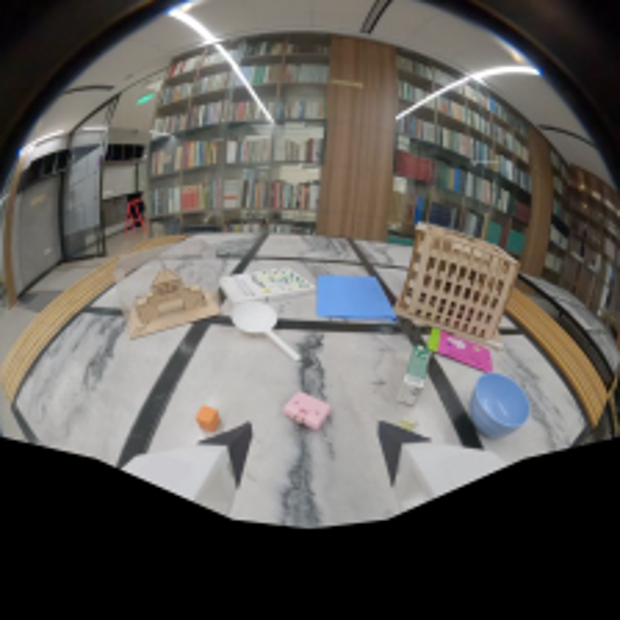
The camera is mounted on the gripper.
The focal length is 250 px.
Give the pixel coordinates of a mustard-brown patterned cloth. I don't see a mustard-brown patterned cloth.
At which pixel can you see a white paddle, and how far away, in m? column 258, row 322, 0.595 metres
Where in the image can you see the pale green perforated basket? I'd need a view that shows the pale green perforated basket, and this one doesn't.
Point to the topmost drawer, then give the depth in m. The camera can't see the topmost drawer from here.
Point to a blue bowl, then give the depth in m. column 499, row 405, 0.368 metres
